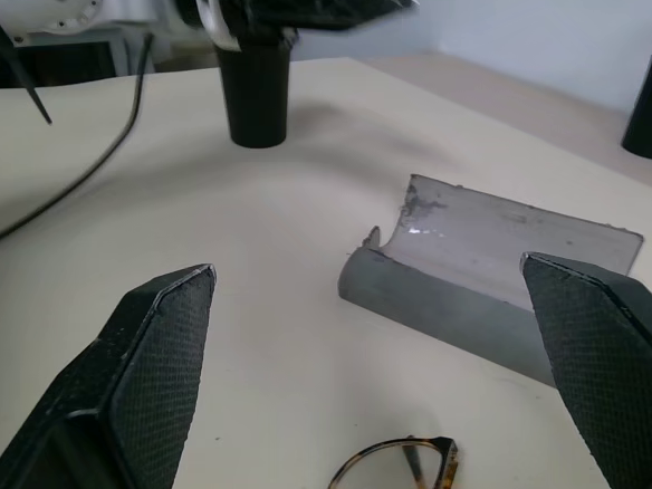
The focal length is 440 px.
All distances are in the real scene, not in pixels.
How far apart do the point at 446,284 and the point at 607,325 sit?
17.1 centimetres

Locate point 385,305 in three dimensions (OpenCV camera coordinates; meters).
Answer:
(0.034, 0.035, 0.253)

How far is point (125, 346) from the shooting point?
63 mm

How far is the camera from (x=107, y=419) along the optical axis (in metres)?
0.055

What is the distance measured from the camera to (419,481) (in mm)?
180

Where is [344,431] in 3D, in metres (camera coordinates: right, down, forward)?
(0.008, 0.085, 0.198)

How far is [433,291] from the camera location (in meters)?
0.239

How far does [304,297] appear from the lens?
0.892 ft

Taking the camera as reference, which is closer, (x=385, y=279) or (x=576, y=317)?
(x=576, y=317)

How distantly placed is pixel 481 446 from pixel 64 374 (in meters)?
0.184

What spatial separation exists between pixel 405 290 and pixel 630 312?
0.177 meters

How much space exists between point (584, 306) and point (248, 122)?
0.391 metres

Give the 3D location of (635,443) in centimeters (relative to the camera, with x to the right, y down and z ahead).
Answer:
(4.6, 3.0, 6.4)

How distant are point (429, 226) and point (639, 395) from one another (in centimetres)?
26.0

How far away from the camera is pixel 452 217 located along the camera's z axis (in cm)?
31.0

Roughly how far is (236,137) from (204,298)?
0.373 metres

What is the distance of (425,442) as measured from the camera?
7.57 inches

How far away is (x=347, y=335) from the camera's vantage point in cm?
24.9

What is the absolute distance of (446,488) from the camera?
0.563ft

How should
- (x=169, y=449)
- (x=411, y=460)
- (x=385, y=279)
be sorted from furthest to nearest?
(x=385, y=279) → (x=411, y=460) → (x=169, y=449)

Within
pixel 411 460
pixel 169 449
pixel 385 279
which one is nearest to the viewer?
pixel 169 449

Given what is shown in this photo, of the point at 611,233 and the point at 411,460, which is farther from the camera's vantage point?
the point at 611,233

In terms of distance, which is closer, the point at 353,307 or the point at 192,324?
the point at 192,324
